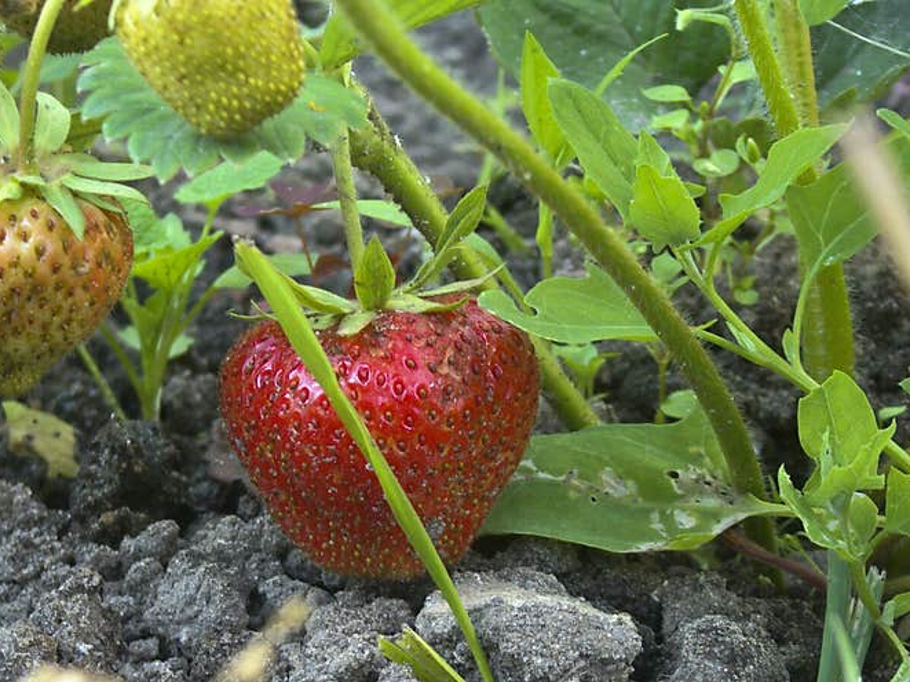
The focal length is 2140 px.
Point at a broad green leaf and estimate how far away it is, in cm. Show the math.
Pixel: (625, 489)
Edge pixels: (499, 498), (777, 506)
Size in the image = √((777 − 499)² + (506 − 498)²) = 278 px
Actual size ≈ 3.4 cm
Depth = focal length × actual size ÷ size in the image = 2140 × 3.4 ÷ 278 = 26.2 cm
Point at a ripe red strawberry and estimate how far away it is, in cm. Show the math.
Pixel: (408, 412)
Edge pixels: (242, 462), (537, 396)
Size in the image = √((537 − 242)² + (462 − 396)²) = 302 px
Actual size ≈ 3.5 cm
Depth = focal length × actual size ÷ size in the image = 2140 × 3.5 ÷ 302 = 24.8 cm
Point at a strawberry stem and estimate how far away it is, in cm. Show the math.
Pixel: (464, 263)
Edge pixels: (362, 128), (591, 423)
Size in the image = √((591 − 362)² + (423 − 128)²) = 373 px
Actual size ≈ 4.5 cm
Depth = focal length × actual size ÷ size in the image = 2140 × 4.5 ÷ 373 = 25.8 cm
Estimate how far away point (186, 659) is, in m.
0.253
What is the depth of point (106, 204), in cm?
24.3
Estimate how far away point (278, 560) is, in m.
0.270
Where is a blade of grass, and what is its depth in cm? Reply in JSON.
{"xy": [371, 453], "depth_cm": 22.0}
